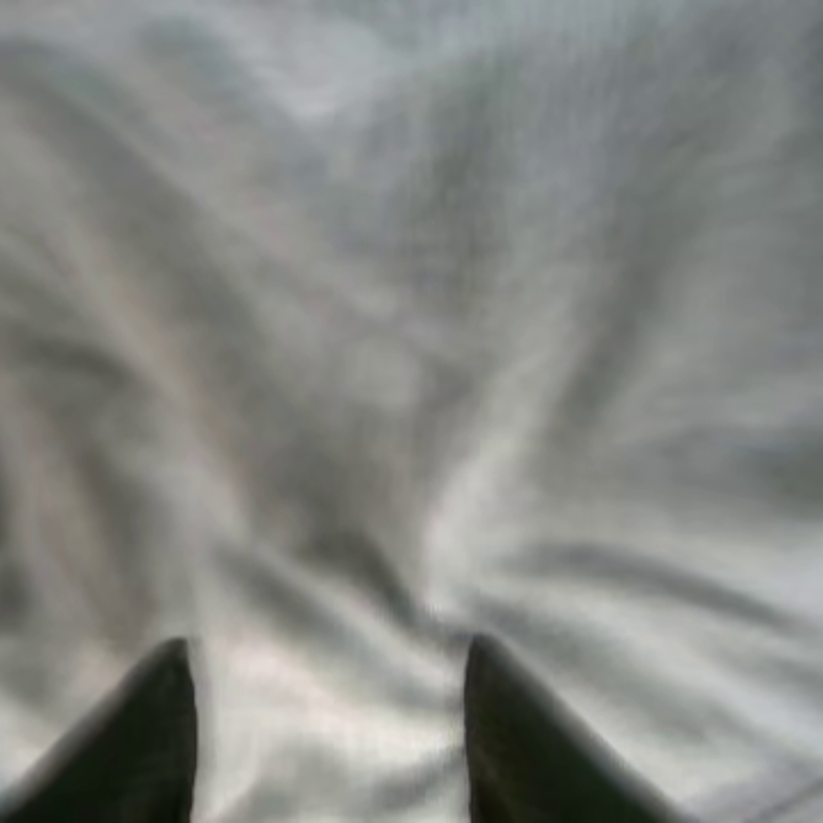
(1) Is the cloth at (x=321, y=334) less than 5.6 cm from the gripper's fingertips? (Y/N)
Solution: Y
